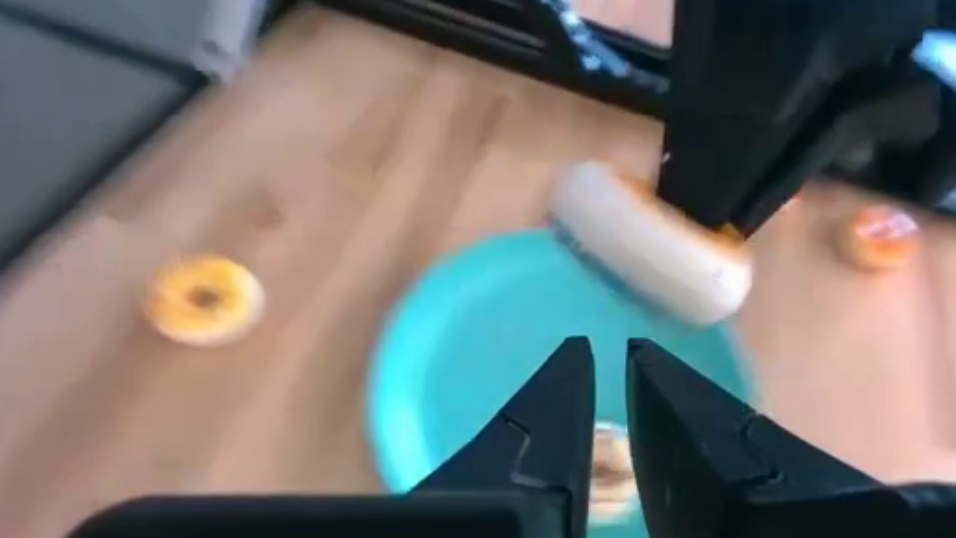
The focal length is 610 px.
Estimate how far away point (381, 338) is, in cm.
32.7
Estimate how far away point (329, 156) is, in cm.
39.3
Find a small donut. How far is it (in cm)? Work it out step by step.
Position in the image: (205, 301)
Edges: (204, 256), (204, 344)
Span in pixels = 344 - 256 = 88 px
Actual span ≈ 4.6 cm
Distance from the camera = focal length · actual span / span in pixels = 610 · 4.6 / 88 = 31.9 cm
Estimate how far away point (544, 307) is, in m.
0.35
